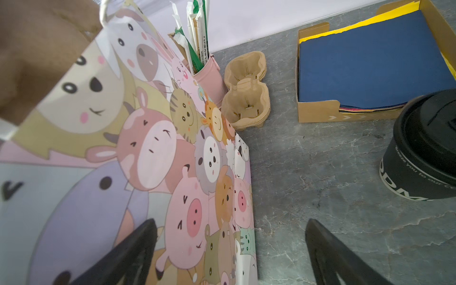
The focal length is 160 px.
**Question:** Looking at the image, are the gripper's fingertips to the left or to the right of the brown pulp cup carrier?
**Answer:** left

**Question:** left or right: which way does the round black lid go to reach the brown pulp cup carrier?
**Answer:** left

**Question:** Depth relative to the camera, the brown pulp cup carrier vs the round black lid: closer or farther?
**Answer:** farther

